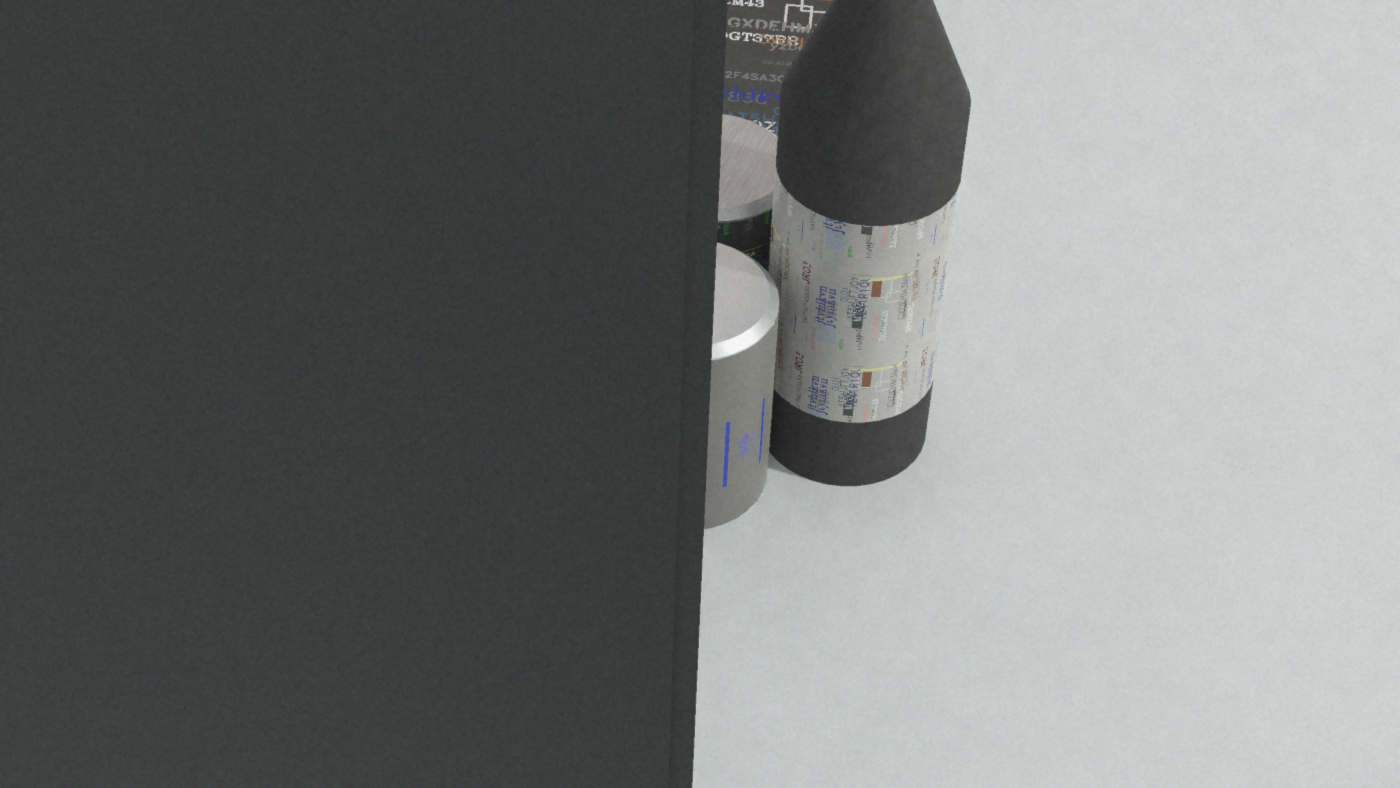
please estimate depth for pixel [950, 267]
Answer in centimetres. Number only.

113.9

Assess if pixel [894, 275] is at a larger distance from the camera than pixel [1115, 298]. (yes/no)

No

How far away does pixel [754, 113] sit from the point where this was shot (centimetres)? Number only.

118.0

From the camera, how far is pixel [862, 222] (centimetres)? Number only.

92.6

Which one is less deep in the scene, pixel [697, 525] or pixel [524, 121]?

pixel [524, 121]

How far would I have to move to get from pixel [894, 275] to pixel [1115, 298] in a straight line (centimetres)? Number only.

21.7

